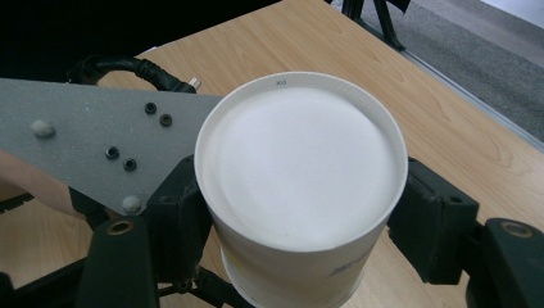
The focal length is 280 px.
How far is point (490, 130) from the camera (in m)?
0.34
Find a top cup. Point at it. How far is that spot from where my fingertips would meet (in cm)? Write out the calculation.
Where the fingertips would meet: pixel (293, 169), depth ~ 11.2 cm
Top cup: pixel (302, 173), depth ~ 7.6 cm
Forward = object depth - fingertip depth = 7.6 - 11.2 = -3.6 cm
Right of the fingertips ~ 0.0 cm
Down from the fingertips ~ -0.1 cm
Straight-line distance = sqrt(forward**2 + right**2 + down**2) = sqrt((-3.6)**2 + 0.0**2 + (-0.1)**2) = 3.6 cm
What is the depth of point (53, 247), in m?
0.30
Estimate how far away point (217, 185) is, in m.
0.07
